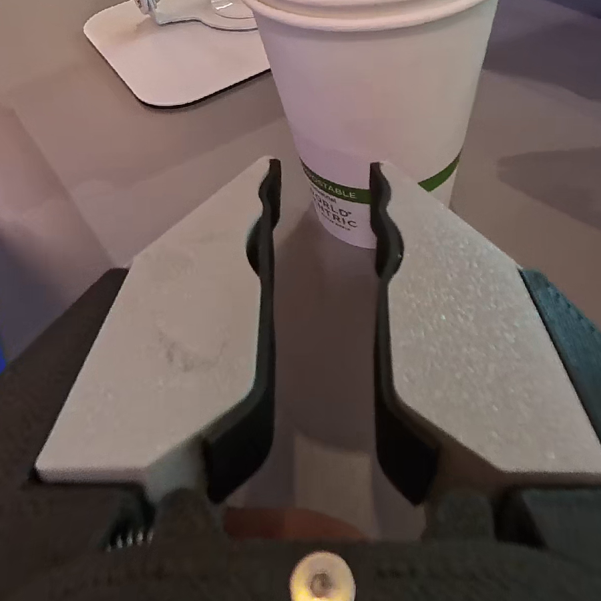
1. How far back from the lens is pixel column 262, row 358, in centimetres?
I'd estimate 8.0 centimetres.
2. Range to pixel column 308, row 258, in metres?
About 0.232 metres.
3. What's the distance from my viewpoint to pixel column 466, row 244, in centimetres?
The depth is 9.8 centimetres.
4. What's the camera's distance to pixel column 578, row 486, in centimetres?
I'd say 6.5 centimetres.
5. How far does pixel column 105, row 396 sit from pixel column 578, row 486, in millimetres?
Looks like 60 millimetres.
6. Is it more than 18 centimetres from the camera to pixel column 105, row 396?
no
